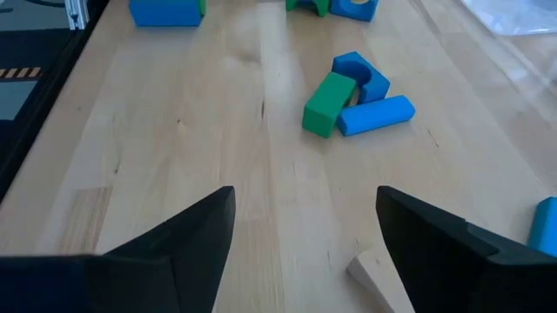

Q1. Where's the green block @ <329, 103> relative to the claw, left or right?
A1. right

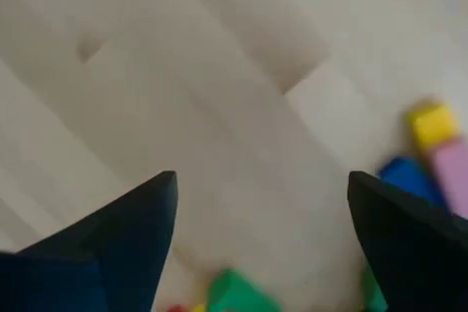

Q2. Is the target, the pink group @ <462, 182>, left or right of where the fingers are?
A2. right

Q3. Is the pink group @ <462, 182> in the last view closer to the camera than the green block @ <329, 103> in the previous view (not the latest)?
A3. yes

